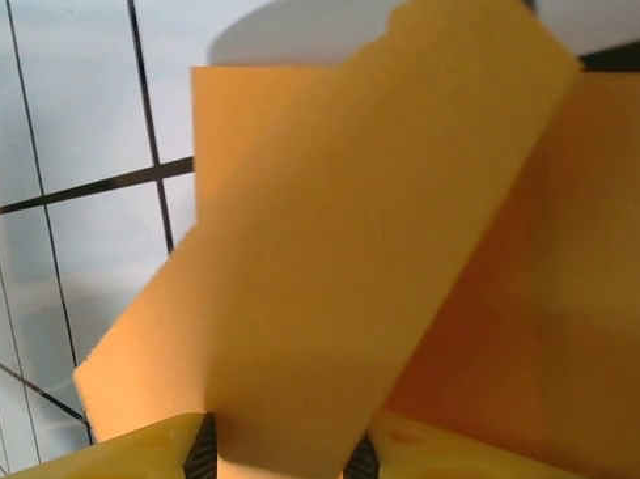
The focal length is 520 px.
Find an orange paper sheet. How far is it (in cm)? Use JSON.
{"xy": [283, 319], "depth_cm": 8.3}
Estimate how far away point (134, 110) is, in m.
0.15
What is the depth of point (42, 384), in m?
0.27
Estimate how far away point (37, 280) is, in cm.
24.8
